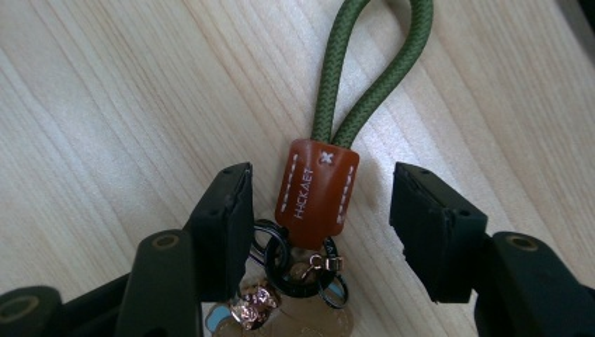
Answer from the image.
the surface at (184, 152) distance from the surface at (202, 134) (inches):
0.4
depth of the surface at (155, 124) (inches):
4.6
deeper of the surface at (427, 143) and the surface at (507, 240):
surface at (427, 143)
